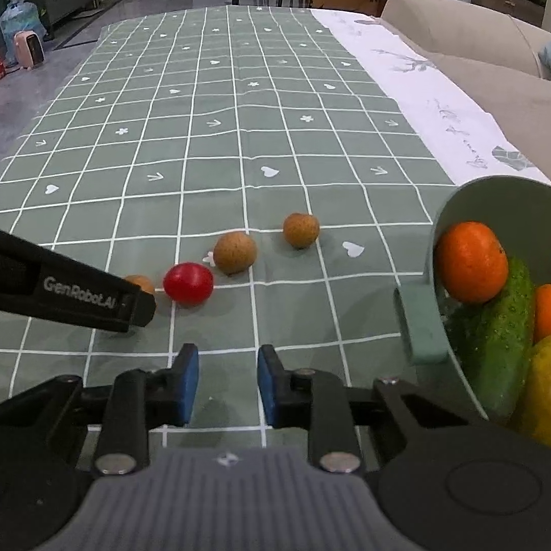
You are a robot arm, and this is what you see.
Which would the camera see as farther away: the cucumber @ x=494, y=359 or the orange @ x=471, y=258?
the orange
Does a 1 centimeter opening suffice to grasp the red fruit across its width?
no
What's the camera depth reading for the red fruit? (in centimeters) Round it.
22 centimeters
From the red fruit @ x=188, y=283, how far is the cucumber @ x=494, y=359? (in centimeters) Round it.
17 centimeters
